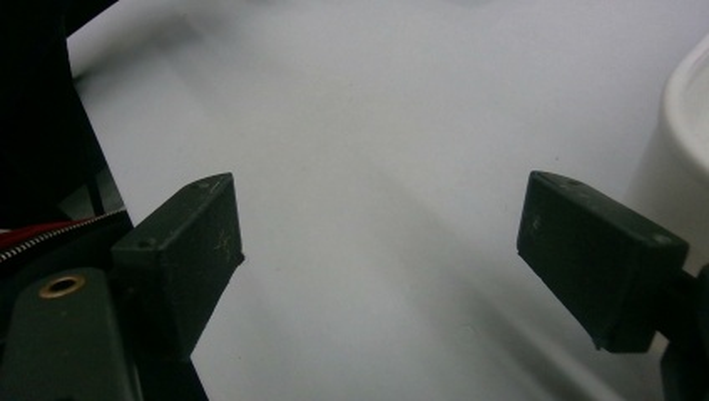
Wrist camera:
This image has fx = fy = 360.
Q1. Which is closest to the camera between the spot at pixel (545, 219) and the curved tray wall seen at (683, 142)?
A1. the curved tray wall seen at (683, 142)

Q2. What's the depth of the spot at pixel (315, 197) in this frame? I need it in inches.
A2. 7.8 inches

Q3. Which one is closer up, the spot at pixel (619, 313) or the spot at pixel (412, 345)?
A3. the spot at pixel (619, 313)

Q4. From the camera, how far is the spot at pixel (355, 218)? I need it in inches.
A4. 7.2 inches

Q5. How far from the camera would you say the spot at pixel (249, 92) is? I need it in inches.
A5. 10.6 inches

Q6. How far away does the spot at pixel (427, 216) sit from the point where this was shot? I need it in inches.
A6. 6.7 inches

Q7. I'd like to know the distance between the spot at pixel (315, 197) and the curved tray wall seen at (683, 142). I need it in inches.
A7. 6.1 inches

Q8. what's the real distance the spot at pixel (427, 216) to the spot at pixel (355, 218)
I need it in inches.
A8. 1.4 inches

